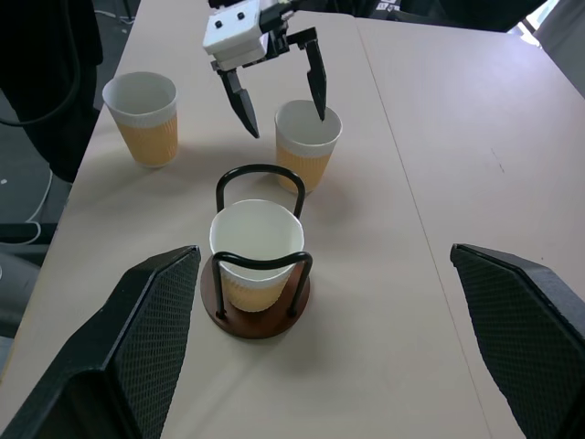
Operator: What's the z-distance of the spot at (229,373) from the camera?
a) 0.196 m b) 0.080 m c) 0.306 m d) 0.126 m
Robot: c) 0.306 m
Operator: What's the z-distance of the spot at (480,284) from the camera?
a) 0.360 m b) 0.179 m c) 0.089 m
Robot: c) 0.089 m
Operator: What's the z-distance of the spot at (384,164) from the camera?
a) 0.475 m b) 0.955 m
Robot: a) 0.475 m
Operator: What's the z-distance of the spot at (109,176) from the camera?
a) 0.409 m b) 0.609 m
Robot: a) 0.409 m
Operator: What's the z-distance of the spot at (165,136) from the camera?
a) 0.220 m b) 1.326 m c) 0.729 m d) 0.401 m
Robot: d) 0.401 m
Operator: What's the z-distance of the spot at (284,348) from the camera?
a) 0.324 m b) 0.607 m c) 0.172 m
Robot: a) 0.324 m
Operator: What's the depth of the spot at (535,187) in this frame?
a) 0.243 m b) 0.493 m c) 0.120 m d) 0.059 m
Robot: b) 0.493 m
